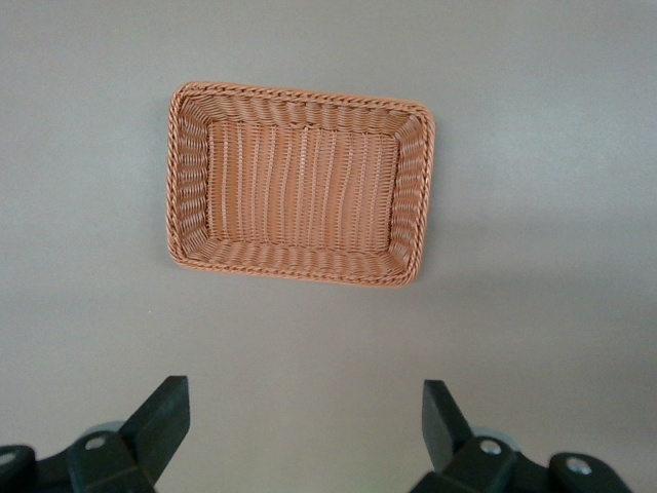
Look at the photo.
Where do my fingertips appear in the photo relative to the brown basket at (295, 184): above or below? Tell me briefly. The fingertips appear below the brown basket at (295, 184) in the photo.
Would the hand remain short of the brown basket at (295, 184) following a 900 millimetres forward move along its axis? nope
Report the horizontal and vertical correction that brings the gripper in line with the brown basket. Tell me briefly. Approximately 43 millimetres left and 122 millimetres up.
